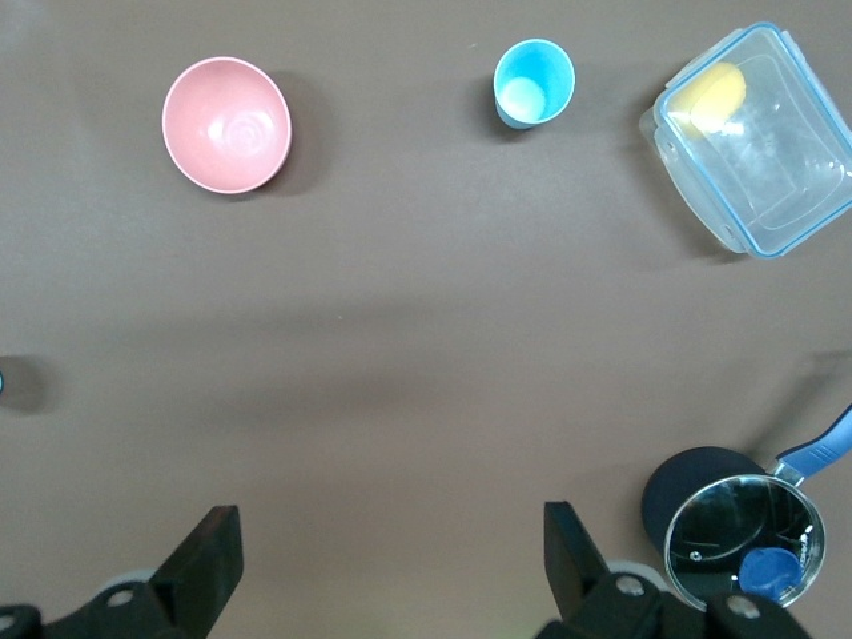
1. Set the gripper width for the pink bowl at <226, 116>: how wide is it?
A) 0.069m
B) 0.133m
B)
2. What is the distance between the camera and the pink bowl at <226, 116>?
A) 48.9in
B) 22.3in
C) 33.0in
B)
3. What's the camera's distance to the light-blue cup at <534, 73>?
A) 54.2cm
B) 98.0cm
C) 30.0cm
A)
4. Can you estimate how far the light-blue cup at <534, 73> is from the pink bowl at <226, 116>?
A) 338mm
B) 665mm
A)
